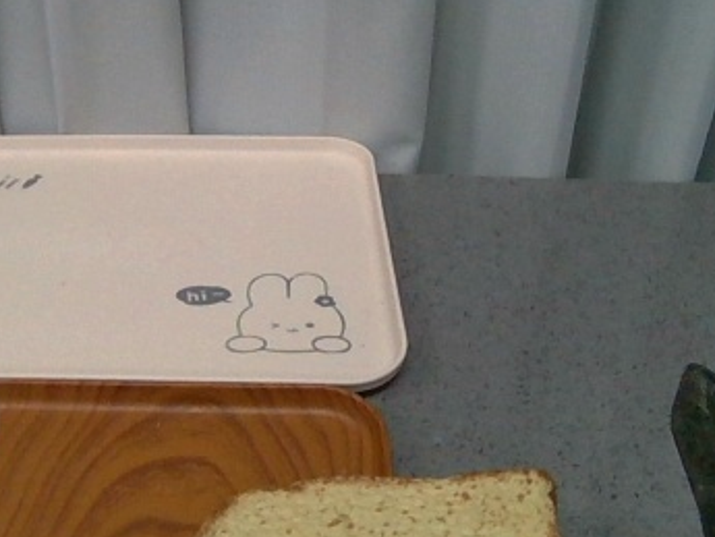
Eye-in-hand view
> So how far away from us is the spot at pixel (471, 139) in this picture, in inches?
about 25.2 in
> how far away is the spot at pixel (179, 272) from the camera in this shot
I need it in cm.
about 50.6 cm
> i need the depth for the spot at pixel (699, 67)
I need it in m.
about 0.597 m
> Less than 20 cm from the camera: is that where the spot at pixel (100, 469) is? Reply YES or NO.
NO
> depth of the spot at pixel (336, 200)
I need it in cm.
about 58.5 cm
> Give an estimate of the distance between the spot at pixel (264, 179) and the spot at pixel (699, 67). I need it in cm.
about 31.4 cm
